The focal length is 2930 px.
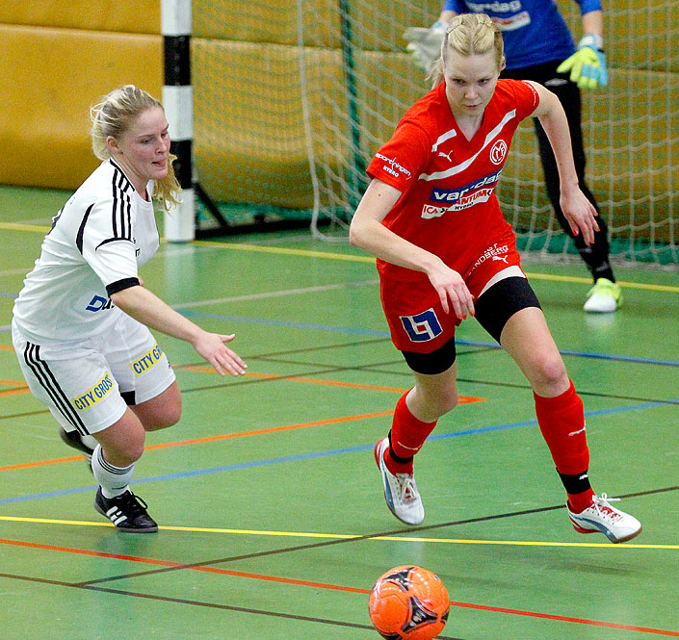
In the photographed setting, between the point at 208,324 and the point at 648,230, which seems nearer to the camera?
the point at 208,324

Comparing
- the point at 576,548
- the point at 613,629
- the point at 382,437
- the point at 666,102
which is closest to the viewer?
the point at 613,629

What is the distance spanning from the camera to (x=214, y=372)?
13664 mm

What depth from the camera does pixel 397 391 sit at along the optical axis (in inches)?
505

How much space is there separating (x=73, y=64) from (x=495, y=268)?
680 inches

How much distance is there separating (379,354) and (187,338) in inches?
271

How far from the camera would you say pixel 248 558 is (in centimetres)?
848

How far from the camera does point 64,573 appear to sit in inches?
324

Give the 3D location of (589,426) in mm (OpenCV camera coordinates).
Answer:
(982, 419, 11481)

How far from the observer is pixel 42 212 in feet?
78.1

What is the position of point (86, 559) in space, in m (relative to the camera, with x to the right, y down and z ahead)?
(-0.74, 0.70, 8.55)

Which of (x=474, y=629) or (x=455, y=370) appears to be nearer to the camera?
(x=474, y=629)

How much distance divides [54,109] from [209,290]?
836 cm

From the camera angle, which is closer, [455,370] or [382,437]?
[455,370]

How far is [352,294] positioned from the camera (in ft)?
57.6

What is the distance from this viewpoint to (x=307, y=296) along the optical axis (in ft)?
57.1

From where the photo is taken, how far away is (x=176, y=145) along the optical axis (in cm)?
2043

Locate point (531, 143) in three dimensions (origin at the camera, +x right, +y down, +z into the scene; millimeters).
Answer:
(1403, -1290, 21430)

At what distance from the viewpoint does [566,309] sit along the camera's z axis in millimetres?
16515

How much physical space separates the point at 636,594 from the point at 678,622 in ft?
1.58

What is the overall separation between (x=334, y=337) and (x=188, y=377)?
1.87m

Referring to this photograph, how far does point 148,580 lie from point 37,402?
4.58 metres

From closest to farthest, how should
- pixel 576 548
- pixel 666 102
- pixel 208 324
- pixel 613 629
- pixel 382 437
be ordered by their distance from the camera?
pixel 613 629 → pixel 576 548 → pixel 382 437 → pixel 208 324 → pixel 666 102
